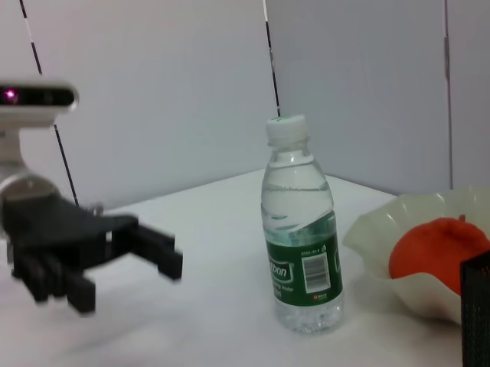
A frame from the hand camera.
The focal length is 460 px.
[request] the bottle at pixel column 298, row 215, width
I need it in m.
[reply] approximately 0.06 meters
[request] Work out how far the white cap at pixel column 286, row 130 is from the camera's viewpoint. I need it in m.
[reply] approximately 0.34 meters
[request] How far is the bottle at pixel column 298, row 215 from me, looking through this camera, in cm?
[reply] approximately 35 centimeters
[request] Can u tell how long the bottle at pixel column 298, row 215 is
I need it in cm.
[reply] approximately 18 centimeters
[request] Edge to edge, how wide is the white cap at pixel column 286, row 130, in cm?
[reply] approximately 3 centimeters
